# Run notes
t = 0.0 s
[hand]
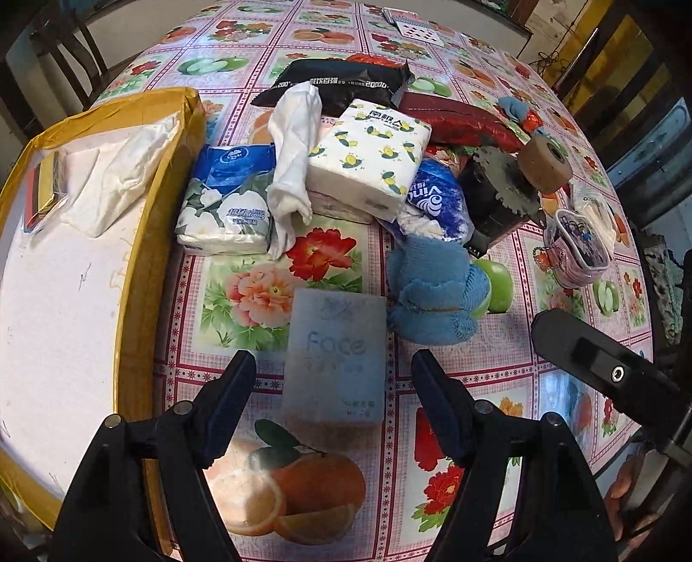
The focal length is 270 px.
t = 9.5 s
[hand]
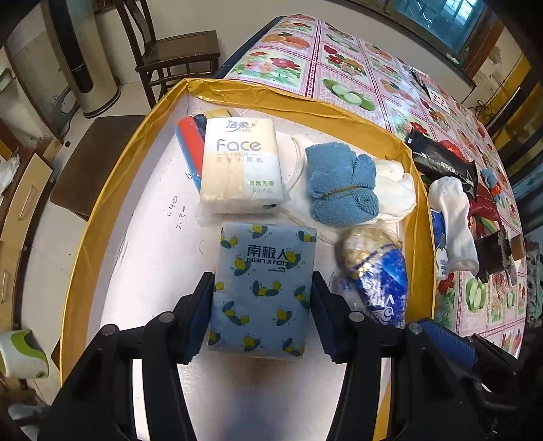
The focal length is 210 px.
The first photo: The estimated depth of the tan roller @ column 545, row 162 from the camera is 9.8 cm.
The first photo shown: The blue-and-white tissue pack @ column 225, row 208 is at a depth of 13.0 cm.
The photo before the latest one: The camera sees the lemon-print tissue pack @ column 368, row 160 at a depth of 12.2 cm.
